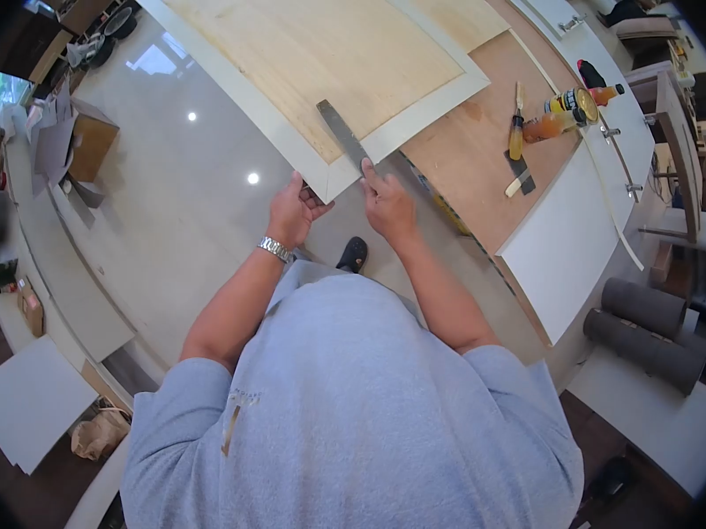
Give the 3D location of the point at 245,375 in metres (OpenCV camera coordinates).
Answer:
(-0.100, 0.104, 0.224)

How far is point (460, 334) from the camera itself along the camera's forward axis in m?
0.35

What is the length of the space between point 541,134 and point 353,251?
3.079ft

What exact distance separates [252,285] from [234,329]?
2.79 inches

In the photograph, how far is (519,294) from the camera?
563mm

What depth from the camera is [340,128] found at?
436 millimetres

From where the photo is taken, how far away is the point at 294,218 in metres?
0.42

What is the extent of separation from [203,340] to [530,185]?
720mm

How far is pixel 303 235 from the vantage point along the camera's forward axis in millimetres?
455

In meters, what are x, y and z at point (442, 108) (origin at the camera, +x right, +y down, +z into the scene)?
(0.177, -0.309, 0.454)

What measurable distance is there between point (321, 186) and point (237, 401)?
0.38 m

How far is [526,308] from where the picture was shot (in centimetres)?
57.9

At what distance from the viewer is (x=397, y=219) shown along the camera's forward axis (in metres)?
0.42

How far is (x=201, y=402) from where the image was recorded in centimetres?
20.9

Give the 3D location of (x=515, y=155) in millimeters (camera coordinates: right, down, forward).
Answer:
(372, -251, 507)

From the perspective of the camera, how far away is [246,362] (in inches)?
9.71

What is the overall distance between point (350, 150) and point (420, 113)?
162mm

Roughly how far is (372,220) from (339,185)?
0.09m
